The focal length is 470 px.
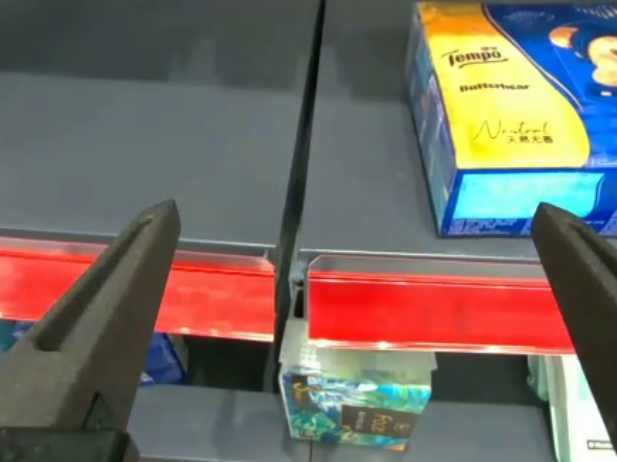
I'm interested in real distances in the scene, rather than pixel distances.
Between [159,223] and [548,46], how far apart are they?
227 millimetres

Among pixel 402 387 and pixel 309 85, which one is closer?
pixel 309 85

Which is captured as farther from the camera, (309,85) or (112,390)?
(309,85)

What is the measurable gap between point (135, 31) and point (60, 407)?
355 mm

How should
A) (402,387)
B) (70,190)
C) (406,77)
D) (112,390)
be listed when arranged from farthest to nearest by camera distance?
(402,387) → (406,77) → (70,190) → (112,390)

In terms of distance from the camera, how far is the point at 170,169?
0.259 metres

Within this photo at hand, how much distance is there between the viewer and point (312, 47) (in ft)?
1.136

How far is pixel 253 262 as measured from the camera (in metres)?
0.220

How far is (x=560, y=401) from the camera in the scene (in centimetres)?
53.6

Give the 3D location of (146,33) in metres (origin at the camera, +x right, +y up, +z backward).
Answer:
(-0.123, 0.152, -0.356)

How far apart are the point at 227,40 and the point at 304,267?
0.696 ft

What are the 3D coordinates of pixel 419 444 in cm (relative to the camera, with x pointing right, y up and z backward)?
(13.6, -26.2, -56.3)

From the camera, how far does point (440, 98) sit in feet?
0.721

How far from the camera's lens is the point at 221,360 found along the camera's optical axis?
643 millimetres

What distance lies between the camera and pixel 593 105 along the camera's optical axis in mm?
208

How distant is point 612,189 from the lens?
0.642 ft

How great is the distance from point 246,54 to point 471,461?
0.517 metres

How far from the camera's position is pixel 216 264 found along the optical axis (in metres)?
0.221

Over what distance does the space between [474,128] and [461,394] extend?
49.2 centimetres

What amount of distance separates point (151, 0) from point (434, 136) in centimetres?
29.2

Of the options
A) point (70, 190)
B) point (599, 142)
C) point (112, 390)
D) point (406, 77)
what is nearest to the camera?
point (112, 390)

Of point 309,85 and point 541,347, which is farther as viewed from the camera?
point 309,85

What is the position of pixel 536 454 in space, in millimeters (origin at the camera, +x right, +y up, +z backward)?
(276, -270, -550)
